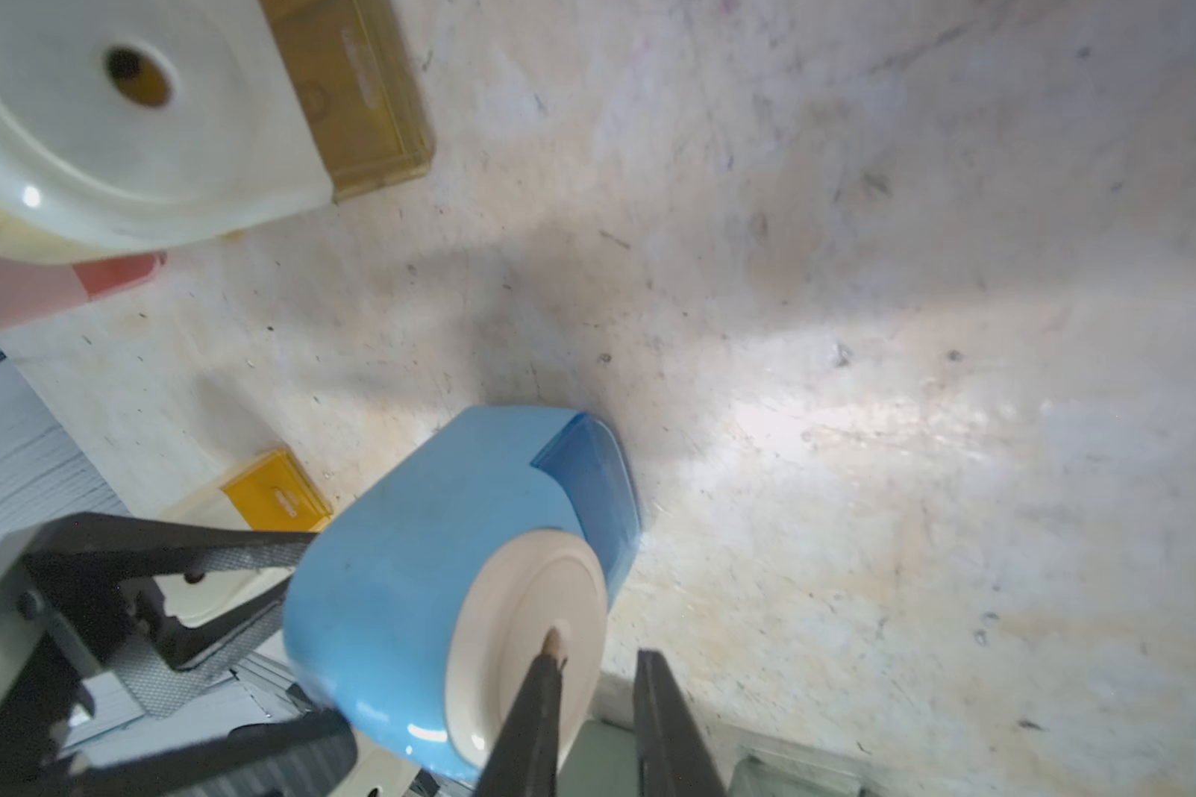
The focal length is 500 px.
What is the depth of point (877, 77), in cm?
8.7
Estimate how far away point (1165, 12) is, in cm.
6.9
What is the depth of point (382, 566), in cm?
11.7
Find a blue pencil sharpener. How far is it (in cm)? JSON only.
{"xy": [482, 549], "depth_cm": 11.4}
